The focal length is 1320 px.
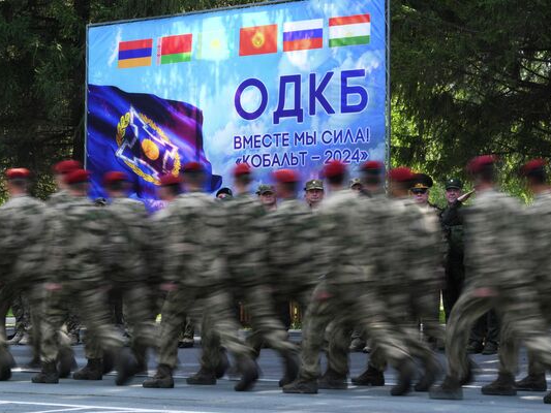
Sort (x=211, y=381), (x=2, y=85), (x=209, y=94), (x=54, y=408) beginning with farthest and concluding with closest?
(x=2, y=85)
(x=209, y=94)
(x=211, y=381)
(x=54, y=408)

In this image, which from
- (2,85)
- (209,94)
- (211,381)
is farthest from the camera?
(2,85)

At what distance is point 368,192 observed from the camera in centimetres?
1157

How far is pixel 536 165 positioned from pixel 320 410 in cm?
278

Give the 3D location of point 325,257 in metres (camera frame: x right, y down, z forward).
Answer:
(0.42, 0.43, 11.07)

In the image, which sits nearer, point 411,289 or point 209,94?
point 411,289

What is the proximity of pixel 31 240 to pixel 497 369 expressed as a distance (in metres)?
4.66

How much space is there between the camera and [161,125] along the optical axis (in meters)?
19.5

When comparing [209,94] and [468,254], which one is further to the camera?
[209,94]

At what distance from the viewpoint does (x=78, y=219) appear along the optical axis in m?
12.1

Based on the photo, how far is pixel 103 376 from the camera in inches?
517

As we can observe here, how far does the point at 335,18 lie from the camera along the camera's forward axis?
58.8 ft

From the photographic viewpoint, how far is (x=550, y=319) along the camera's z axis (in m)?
10.7

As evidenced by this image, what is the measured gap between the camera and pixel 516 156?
75.2ft

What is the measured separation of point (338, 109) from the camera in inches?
695

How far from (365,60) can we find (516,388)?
7.08 metres

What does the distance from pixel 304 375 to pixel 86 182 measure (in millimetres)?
2874

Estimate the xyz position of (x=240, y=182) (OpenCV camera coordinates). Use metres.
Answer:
(-0.32, -0.22, 11.88)

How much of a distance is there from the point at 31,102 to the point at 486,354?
15.1 meters

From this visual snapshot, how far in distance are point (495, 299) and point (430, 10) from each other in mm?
11242

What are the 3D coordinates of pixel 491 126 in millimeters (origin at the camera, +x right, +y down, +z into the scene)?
(3641, -1350, 22228)

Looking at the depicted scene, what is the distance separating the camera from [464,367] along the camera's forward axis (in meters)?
11.1

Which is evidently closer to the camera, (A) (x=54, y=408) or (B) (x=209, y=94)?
(A) (x=54, y=408)
